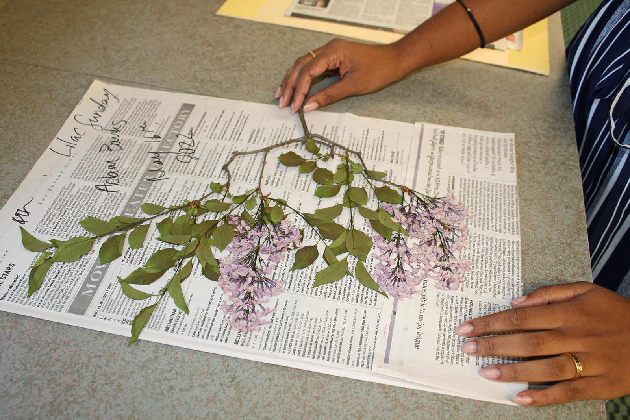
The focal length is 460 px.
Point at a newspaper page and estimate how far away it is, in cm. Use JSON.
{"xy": [484, 249], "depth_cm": 47.3}
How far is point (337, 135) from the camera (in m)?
0.564
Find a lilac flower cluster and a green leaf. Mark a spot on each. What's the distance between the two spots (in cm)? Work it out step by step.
Lilac flower cluster: at (254, 270), depth ≈ 44.6 cm
Green leaf: at (178, 286), depth ≈ 44.0 cm
Difference across the image ≈ 7.3 cm
Depth difference = 44.6 − 44.0 = 0.6 cm
Straight-line distance = √(difference across the image² + depth difference²) = √(7.3² + 0.6²) = 7.3 cm
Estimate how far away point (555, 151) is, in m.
0.556
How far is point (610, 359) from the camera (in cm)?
39.9
